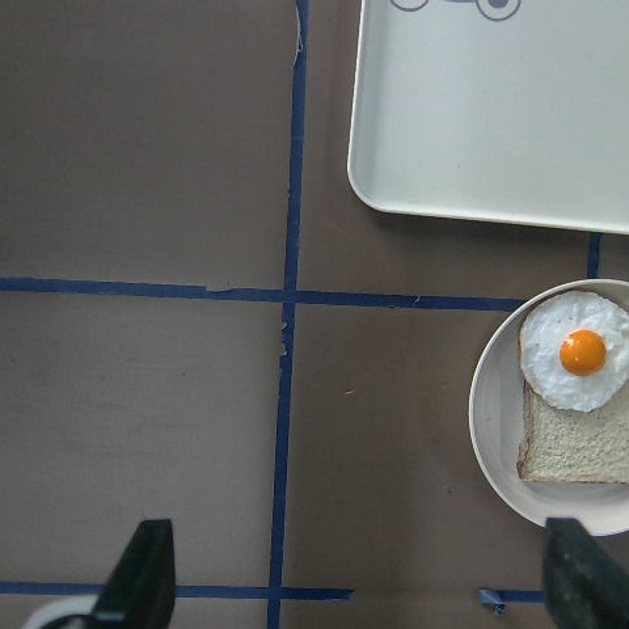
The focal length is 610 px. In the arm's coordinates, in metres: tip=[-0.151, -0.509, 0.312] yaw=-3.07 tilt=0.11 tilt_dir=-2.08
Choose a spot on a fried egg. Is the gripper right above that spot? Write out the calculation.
Fried egg: at (578, 343)
Spot straight below the gripper: (301, 382)
Offset right in the picture ≈ 0.204 m
Offset up in the picture ≈ 0.029 m
Picture right, in the arm's axes = (cos(yaw), sin(yaw)) = (cos(-3.07), sin(-3.07)) = (-0.997, -0.072)
Picture up, in the arm's axes = (-sin(yaw), cos(yaw)) = (0.072, -0.997)
Move = offset right × picture right + offset up × picture up = 0.204 × (-0.997, -0.072) + 0.029 × (0.072, -0.997) = (-0.201, -0.044) m
Target = tip + move = (-0.151, -0.509) + (-0.201, -0.044) = (-0.352, -0.553) m
Distance to move = √((-0.201)² + (-0.044)²) = 0.206 m
Lined up (within 0.02 m)? 0.206 ≥ 0.02, so no
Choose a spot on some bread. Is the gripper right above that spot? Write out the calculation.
Bread: at (607, 444)
Spot straight below the gripper: (301, 382)
Offset right in the picture ≈ 0.235 m
Offset up in the picture ≈ -0.052 m
Picture right, in the arm's axes = (cos(yaw), sin(yaw)) = (cos(-3.07), sin(-3.07)) = (-0.997, -0.072)
Picture up, in the arm's axes = (-sin(yaw), cos(yaw)) = (0.072, -0.997)
Move = offset right × picture right + offset up × picture up = 0.235 × (-0.997, -0.072) + (-0.052) × (0.072, -0.997) = (-0.238, 0.035) m
Target = tip + move = (-0.151, -0.509) + (-0.238, 0.035) = (-0.389, -0.474) m
Distance to move = √((-0.238)² + 0.035²) = 0.241 m
Lined up (within 0.02 m)? 0.241 ≥ 0.02, so no
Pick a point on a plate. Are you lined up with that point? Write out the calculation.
Plate: at (609, 507)
Spot straight below the gripper: (301, 382)
Offset right in the picture ≈ 0.242 m
Offset up in the picture ≈ -0.105 m
Picture right, in the arm's axes = (cos(yaw), sin(yaw)) = (cos(-3.07), sin(-3.07)) = (-0.997, -0.072)
Picture up, in the arm's axes = (-sin(yaw), cos(yaw)) = (0.072, -0.997)
Move = offset right × picture right + offset up × picture up = 0.242 × (-0.997, -0.072) + (-0.105) × (0.072, -0.997) = (-0.249, 0.087) m
Target = tip + move = (-0.151, -0.509) + (-0.249, 0.087) = (-0.400, -0.422) m
Distance to move = √((-0.249)² + 0.087²) = 0.264 m
Lined up (within 0.02 m)? 0.264 ≥ 0.02, so no
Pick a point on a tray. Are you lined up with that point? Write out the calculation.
Tray: at (528, 112)
Spot straight below the gripper: (301, 382)
Offset right in the picture ≈ 0.179 m
Offset up in the picture ≈ 0.207 m
Picture right, in the arm's axes = (cos(yaw), sin(yaw)) = (cos(-3.07), sin(-3.07)) = (-0.997, -0.072)
Picture up, in the arm's axes = (-sin(yaw), cos(yaw)) = (0.072, -0.997)
Move = offset right × picture right + offset up × picture up = 0.179 × (-0.997, -0.072) + 0.207 × (0.072, -0.997) = (-0.164, -0.219) m
Target = tip + move = (-0.151, -0.509) + (-0.164, -0.219) = (-0.315, -0.728) m
Distance to move = √((-0.164)² + (-0.219)²) = 0.274 m
Lined up (within 0.02 m)? 0.274 ≥ 0.02, so no
